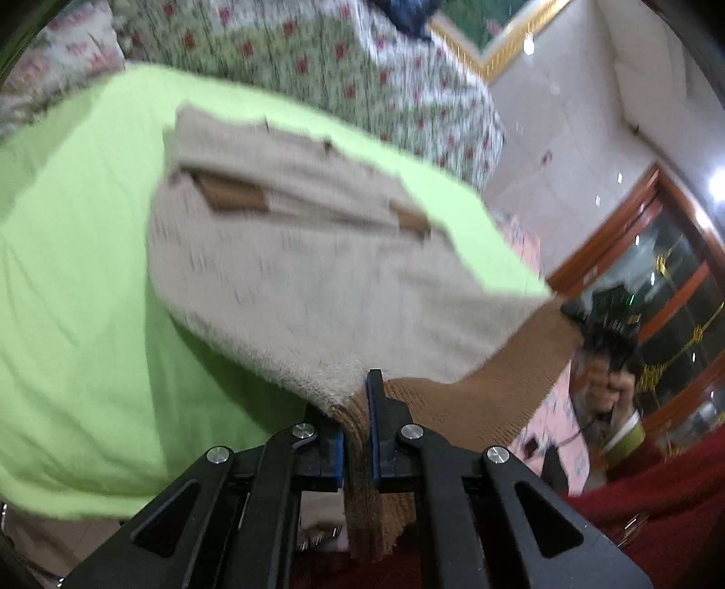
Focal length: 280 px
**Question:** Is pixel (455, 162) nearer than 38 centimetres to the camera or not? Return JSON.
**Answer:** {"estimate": false}

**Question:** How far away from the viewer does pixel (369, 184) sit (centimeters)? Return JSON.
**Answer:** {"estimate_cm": 51.0}

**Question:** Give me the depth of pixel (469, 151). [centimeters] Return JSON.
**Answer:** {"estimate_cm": 86.8}

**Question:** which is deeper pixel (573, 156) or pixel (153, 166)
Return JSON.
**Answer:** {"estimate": "pixel (573, 156)"}

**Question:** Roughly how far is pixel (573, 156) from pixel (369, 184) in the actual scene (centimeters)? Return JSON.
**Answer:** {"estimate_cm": 171.8}

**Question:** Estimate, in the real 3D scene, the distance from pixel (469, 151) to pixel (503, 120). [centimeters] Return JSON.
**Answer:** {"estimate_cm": 48.9}

